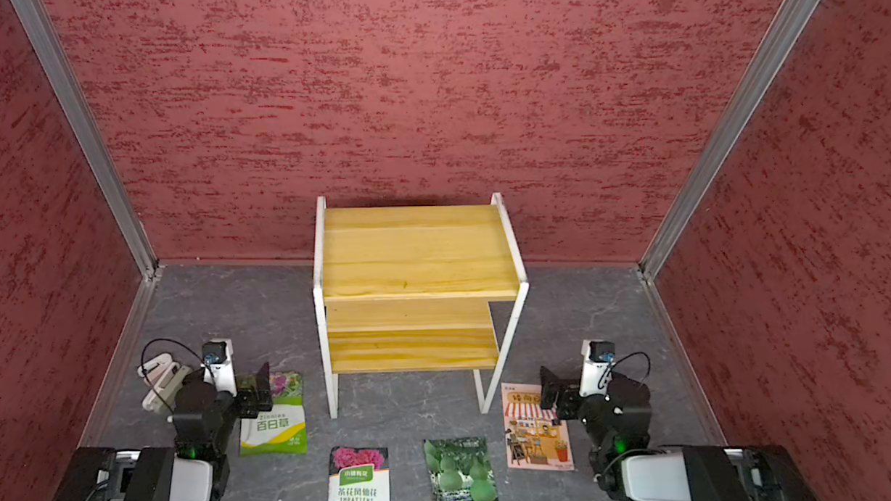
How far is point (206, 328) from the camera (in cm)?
111.9
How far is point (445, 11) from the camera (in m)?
0.837
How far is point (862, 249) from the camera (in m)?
0.731
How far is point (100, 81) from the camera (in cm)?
92.9
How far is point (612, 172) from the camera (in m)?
1.068
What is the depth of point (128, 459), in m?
0.534
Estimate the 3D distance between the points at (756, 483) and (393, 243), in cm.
52.5
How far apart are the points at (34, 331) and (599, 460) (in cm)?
90.1
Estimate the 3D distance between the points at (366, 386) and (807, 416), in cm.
72.4
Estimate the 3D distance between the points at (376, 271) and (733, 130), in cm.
75.6
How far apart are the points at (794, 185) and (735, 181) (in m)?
0.136
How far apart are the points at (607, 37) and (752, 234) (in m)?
0.440
